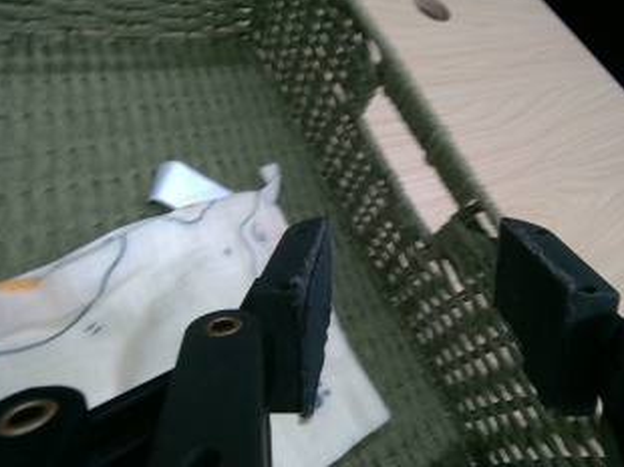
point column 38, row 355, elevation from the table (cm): 1.9
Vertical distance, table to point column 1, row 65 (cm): 0.0
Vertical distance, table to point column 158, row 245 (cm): 2.4
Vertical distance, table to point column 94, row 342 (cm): 1.7
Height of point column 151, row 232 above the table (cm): 2.5
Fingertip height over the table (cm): 15.3
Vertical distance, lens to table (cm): 24.1
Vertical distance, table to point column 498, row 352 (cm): 7.2
